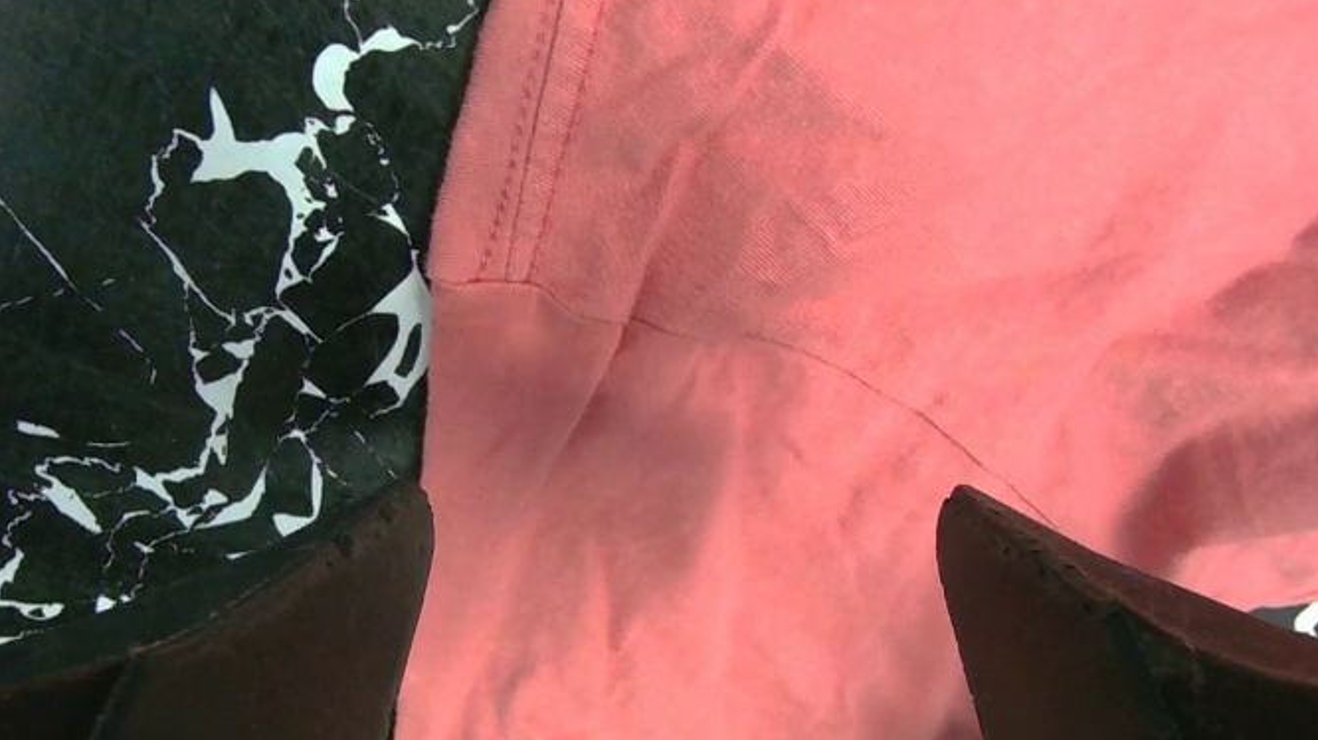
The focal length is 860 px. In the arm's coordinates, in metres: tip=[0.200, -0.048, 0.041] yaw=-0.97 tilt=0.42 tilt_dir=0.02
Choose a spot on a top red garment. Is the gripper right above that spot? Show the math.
Top red garment: at (1034, 208)
Where the gripper would land: (646, 411)
Gap right in the image ≈ 0.081 m
Gap up in the image ≈ 0.038 m
Image right, in the arm's axes = (cos(yaw), sin(yaw)) = (cos(-0.97), sin(-0.97)) = (0.565, -0.825)
Image up, in the arm's axes = (-sin(yaw), cos(yaw)) = (0.825, 0.565)
Move = gap right · image right + gap up · image up = 0.081 · (0.565, -0.825) + 0.038 · (0.825, 0.565) = (0.077, -0.045) m
Target = tip + move = (0.200, -0.048) + (0.077, -0.045) = (0.277, -0.093) m
Length of the move = √(0.077² + (-0.045)²) = 0.089 m
Lined up (within 0.02 m)? 0.089 ≥ 0.02, so no
